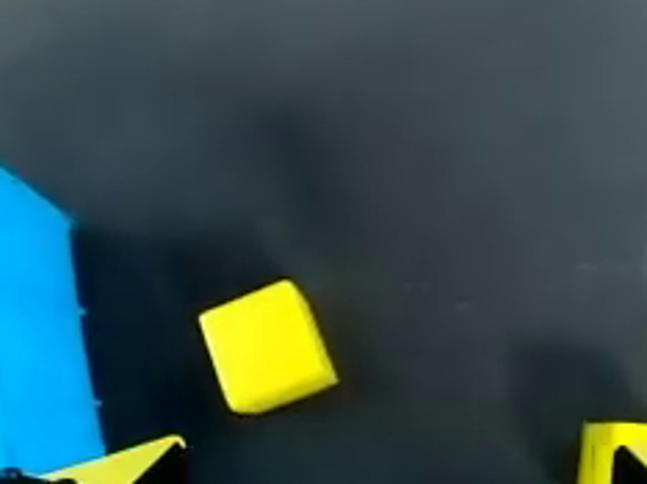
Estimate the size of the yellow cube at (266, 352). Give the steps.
Actual span ~ 3.3 cm
Edge pixels: (245, 297), (287, 403)
Span in the image = sqrt((287 - 245)**2 + (403 - 297)**2) = 114 px
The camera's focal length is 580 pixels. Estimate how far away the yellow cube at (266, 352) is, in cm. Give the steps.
Depth = focal length * actual span / span in the image = 580 * 3.3 / 114 = 16.8 cm
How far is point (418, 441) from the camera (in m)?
0.181
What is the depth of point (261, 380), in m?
0.160
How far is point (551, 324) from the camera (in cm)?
19.3
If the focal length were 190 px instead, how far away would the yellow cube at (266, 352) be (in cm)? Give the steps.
Depth = focal length * actual span / span in the image = 190 * 3.3 / 114 = 5.5 cm
